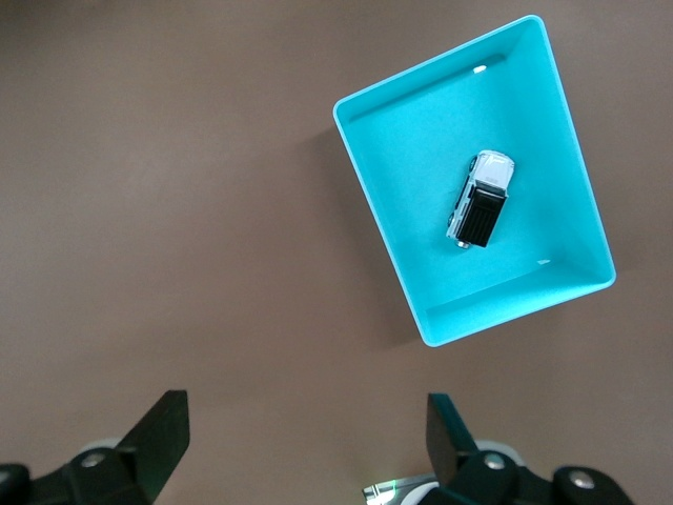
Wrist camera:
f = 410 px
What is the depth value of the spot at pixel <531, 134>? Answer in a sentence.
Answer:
The scene depth at the spot at pixel <531, 134> is 54.4 cm.
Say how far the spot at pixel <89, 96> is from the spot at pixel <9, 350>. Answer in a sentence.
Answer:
The Euclidean distance from the spot at pixel <89, 96> to the spot at pixel <9, 350> measures 44.9 cm.
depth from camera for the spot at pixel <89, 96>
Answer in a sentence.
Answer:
Relative to the camera, the spot at pixel <89, 96> sits at a depth of 57.9 cm.
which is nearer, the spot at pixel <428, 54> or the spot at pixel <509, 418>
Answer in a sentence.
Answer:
Of the spot at pixel <509, 418> and the spot at pixel <428, 54>, the one nearer the lens is the spot at pixel <428, 54>.
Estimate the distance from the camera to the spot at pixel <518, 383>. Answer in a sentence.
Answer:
The distance from the camera to the spot at pixel <518, 383> is 62.6 cm.
